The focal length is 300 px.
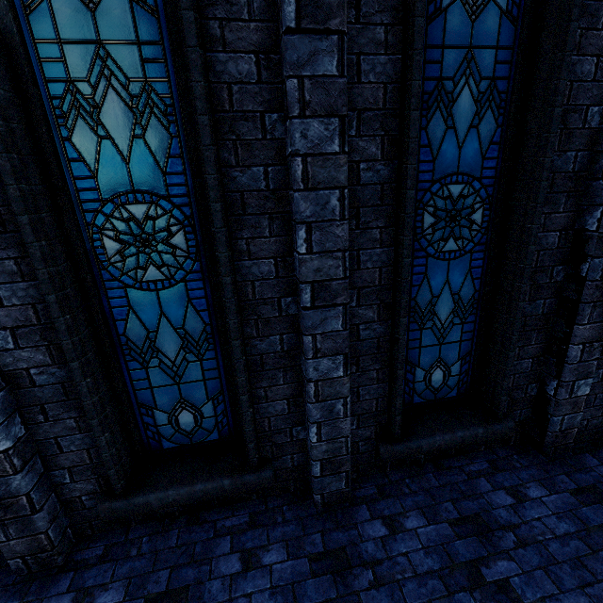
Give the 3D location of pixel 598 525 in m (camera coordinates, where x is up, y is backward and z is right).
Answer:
(-2.27, -3.06, 3.02)

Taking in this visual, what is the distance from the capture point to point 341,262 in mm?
2535

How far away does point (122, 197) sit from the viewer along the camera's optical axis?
2541 millimetres

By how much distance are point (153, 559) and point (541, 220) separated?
17.1 ft

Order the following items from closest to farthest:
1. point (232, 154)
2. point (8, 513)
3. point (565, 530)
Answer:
point (232, 154) < point (8, 513) < point (565, 530)

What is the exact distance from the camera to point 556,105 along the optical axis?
2.61m

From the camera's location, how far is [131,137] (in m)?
2.42

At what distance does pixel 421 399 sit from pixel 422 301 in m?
1.34

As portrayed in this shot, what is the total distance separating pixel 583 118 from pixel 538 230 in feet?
3.50

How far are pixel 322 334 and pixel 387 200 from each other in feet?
4.42

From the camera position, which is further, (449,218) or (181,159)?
(449,218)

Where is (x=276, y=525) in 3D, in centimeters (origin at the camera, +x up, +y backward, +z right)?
(-242, -326, -27)

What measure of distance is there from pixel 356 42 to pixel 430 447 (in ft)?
13.3

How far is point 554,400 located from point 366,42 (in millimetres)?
4274

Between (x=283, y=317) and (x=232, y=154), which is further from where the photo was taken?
(x=283, y=317)

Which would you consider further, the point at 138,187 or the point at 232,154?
the point at 138,187

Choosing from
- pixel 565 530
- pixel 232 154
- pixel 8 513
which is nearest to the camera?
pixel 232 154

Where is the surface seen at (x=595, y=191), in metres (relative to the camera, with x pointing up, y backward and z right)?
(1.07, -2.95, 2.88)

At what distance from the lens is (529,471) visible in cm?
368

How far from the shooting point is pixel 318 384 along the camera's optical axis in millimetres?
2879

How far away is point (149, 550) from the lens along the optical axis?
3.09m

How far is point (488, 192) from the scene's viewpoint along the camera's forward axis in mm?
3127

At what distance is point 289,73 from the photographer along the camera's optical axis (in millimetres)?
2049
